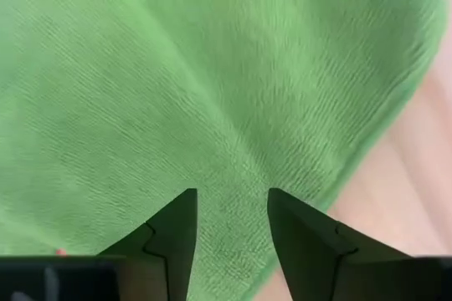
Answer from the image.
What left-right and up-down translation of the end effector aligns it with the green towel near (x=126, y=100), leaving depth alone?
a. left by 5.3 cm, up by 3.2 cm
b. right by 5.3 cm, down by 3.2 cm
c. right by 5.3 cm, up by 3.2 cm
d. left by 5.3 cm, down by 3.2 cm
a. left by 5.3 cm, up by 3.2 cm
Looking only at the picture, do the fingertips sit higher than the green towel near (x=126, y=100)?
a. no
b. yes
a. no
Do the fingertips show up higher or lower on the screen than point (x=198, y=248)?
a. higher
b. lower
a. higher
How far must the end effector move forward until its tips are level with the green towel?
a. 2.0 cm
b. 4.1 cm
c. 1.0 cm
b. 4.1 cm
